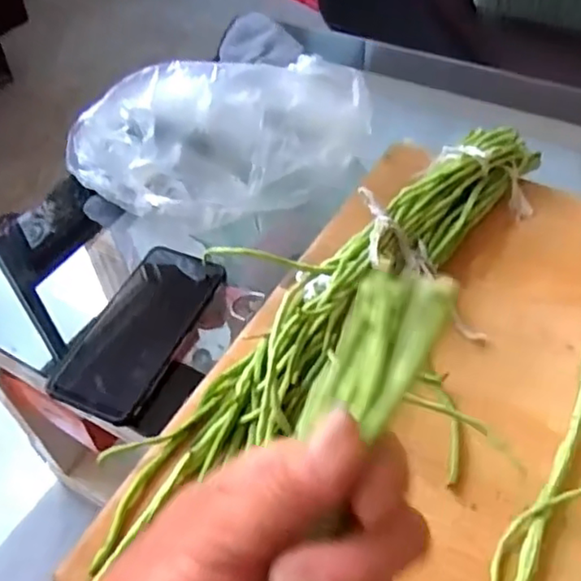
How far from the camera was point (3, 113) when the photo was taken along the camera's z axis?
5.410 feet

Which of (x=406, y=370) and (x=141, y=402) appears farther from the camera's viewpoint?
(x=141, y=402)

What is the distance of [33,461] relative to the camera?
37.46 inches

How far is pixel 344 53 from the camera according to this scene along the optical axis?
82.6 centimetres

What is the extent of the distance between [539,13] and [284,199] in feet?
2.465

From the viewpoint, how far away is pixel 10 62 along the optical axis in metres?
1.674

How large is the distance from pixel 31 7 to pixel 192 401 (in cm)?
166.2

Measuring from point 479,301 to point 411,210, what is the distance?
94 millimetres

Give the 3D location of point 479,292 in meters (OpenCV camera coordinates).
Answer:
(0.158, 0.002, 0.532)

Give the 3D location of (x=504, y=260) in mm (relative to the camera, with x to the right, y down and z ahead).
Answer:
(186, -26, 555)

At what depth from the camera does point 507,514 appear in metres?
0.411

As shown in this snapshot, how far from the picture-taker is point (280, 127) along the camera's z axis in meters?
0.588

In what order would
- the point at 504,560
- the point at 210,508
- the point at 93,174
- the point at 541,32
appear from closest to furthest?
1. the point at 210,508
2. the point at 504,560
3. the point at 93,174
4. the point at 541,32

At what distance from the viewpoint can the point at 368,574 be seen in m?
0.211

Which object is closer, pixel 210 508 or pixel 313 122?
pixel 210 508

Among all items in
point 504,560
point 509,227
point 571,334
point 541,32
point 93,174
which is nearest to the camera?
point 504,560

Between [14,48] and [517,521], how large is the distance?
1729 mm

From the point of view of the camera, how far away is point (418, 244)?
1.707 feet

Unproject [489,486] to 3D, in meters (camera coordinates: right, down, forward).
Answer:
(0.131, 0.128, 0.423)

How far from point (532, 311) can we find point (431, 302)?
0.310 m

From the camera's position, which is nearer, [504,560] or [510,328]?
[504,560]

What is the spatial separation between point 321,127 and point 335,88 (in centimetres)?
3.8

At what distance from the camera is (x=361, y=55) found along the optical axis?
0.840 meters
